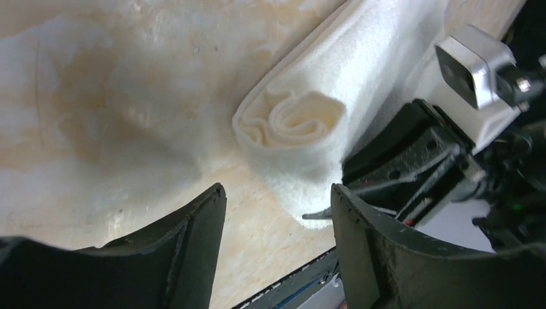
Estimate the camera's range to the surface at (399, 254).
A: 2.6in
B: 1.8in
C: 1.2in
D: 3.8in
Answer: A
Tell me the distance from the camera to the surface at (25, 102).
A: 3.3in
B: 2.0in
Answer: A
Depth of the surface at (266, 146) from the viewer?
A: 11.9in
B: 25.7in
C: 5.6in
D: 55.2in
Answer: C
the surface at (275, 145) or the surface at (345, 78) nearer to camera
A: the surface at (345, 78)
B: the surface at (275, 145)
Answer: B
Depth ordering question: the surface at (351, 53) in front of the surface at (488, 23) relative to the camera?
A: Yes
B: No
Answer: A
